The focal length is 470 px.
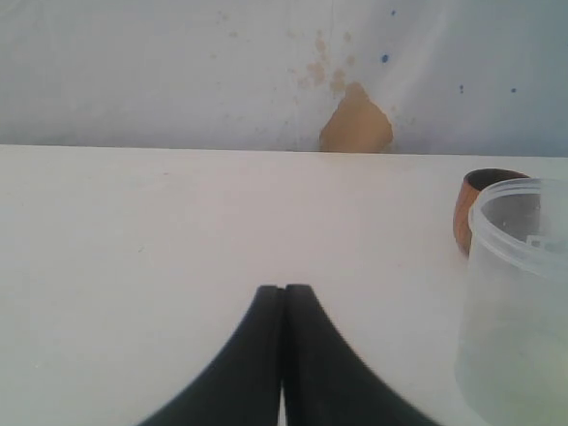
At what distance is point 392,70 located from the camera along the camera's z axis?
70.2 cm

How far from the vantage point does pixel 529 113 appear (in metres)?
0.714

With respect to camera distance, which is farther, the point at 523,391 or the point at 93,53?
the point at 93,53

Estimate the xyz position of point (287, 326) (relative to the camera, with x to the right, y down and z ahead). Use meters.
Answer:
(0.001, 0.023, 0.097)

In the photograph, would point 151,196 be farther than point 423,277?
Yes

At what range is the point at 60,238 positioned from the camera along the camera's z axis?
0.512 metres

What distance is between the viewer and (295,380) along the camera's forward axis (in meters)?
0.088

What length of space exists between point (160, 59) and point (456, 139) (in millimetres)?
472

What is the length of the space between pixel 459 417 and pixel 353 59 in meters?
0.523

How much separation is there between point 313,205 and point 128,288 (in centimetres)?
23.9

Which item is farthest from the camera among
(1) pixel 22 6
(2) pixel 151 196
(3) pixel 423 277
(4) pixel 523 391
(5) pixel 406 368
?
(1) pixel 22 6

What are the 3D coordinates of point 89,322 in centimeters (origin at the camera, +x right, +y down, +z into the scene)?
(-15.9, 8.9, 39.6)

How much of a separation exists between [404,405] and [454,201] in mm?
549

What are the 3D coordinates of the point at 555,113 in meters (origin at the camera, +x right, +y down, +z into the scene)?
(0.401, -0.147, 0.710)

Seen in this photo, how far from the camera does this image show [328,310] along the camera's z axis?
40.8cm

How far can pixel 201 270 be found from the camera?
45.9 cm

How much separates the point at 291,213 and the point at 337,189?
0.293ft

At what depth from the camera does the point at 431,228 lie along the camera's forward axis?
0.529 metres

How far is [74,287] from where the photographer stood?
439 mm

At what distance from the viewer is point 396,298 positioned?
1.385 ft

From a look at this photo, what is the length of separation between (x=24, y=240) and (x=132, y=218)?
0.363 feet

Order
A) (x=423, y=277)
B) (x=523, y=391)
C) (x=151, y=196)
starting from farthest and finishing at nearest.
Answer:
1. (x=151, y=196)
2. (x=423, y=277)
3. (x=523, y=391)

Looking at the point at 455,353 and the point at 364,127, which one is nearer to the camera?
the point at 455,353
